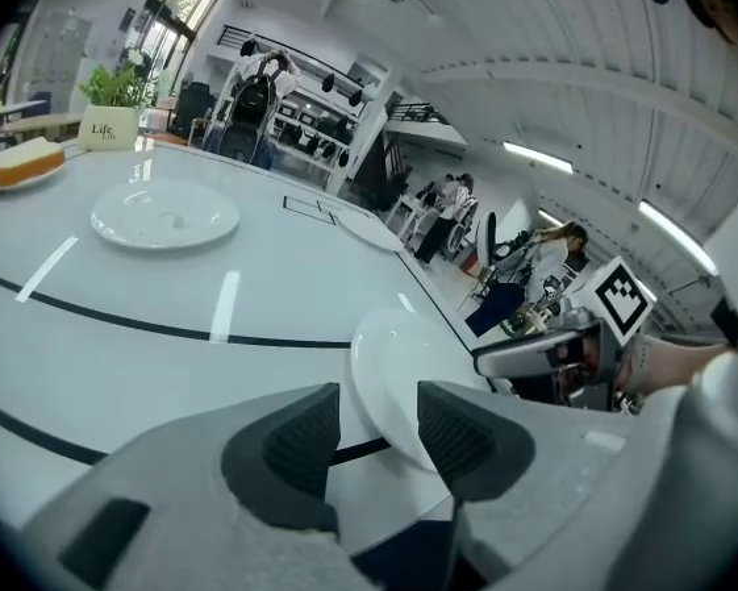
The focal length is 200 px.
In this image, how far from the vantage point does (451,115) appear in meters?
2.856

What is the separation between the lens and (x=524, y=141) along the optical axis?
7.555ft

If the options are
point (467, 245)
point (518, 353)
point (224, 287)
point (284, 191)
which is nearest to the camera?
point (224, 287)

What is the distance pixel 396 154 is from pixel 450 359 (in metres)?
7.580

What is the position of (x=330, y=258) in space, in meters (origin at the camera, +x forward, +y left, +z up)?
(0.246, 0.048, 0.046)

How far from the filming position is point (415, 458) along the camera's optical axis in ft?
0.346

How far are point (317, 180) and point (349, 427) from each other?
161.84 inches

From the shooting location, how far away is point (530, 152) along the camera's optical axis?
1.998m

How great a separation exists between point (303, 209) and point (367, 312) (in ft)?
0.774

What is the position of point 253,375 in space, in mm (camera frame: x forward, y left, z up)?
(103, 67, -47)

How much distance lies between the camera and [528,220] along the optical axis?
14.044 ft

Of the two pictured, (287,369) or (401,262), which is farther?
(401,262)

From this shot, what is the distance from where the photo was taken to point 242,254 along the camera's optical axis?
0.167 metres

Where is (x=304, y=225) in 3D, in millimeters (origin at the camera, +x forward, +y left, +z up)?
(278, 96, 103)

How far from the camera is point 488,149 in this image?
354.5cm

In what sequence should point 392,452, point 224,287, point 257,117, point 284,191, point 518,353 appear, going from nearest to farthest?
point 392,452, point 224,287, point 518,353, point 284,191, point 257,117

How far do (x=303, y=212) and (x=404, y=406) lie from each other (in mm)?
317

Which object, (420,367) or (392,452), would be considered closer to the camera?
(392,452)

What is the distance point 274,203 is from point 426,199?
357.1cm

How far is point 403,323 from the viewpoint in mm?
204

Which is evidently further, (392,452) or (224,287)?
(224,287)

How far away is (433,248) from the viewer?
10.411ft

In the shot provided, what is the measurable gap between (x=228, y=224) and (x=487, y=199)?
5.757 m
